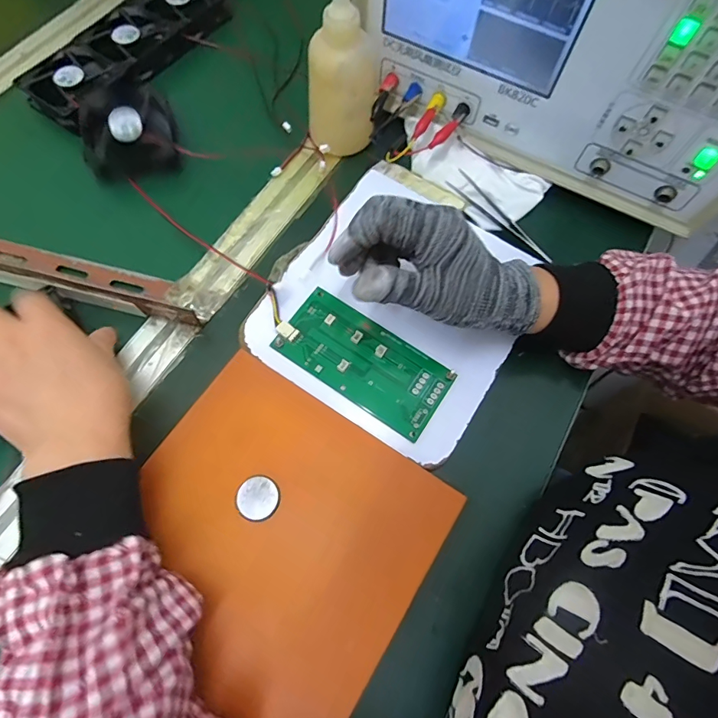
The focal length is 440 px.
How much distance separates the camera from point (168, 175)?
42.3 cm

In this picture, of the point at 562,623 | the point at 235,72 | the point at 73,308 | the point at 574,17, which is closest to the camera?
the point at 562,623

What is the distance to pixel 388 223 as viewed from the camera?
0.273 m

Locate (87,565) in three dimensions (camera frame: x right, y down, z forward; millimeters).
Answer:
(-137, 104, 220)

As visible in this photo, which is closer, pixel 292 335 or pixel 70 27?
pixel 292 335

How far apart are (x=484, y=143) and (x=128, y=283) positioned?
35.3 cm

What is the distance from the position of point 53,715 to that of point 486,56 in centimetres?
49.5

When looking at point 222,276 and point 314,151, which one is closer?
point 222,276

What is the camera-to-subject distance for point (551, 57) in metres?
0.336

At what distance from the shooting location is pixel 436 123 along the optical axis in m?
0.421

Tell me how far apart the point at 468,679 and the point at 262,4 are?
68.4cm

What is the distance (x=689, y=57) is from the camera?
0.293 metres

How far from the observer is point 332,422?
32.4 centimetres

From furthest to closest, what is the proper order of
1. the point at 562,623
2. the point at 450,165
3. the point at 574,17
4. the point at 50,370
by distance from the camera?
the point at 450,165, the point at 574,17, the point at 50,370, the point at 562,623

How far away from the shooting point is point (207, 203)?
1.425 feet

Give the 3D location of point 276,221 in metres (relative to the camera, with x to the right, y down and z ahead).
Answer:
(-0.078, -0.130, 0.412)

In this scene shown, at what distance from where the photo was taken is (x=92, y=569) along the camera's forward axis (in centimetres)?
22.0

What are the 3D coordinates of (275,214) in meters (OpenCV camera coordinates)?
(-0.080, -0.137, 0.413)

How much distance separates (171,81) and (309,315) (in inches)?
13.08

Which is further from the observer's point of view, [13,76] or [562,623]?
[13,76]

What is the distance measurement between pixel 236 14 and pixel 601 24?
399 millimetres

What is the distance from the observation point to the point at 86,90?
17.08 inches

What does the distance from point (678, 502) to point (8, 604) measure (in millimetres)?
348
